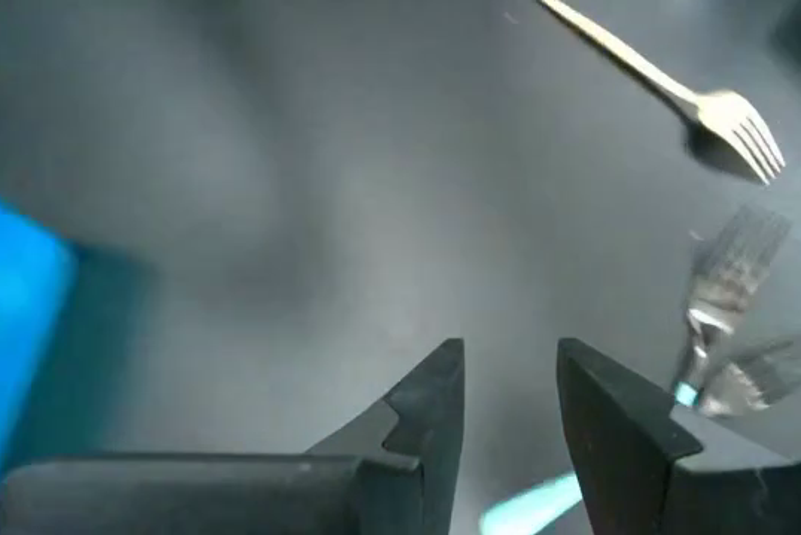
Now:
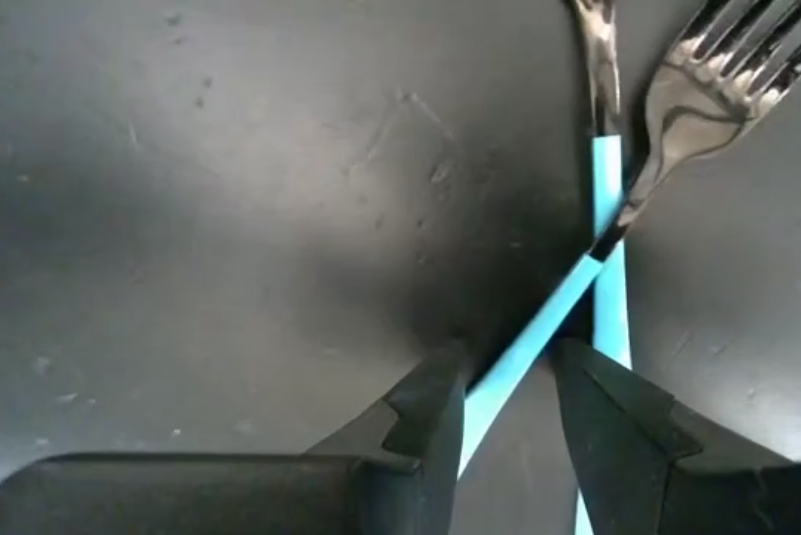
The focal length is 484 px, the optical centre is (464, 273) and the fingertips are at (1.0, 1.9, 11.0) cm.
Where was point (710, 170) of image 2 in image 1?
[742, 423]
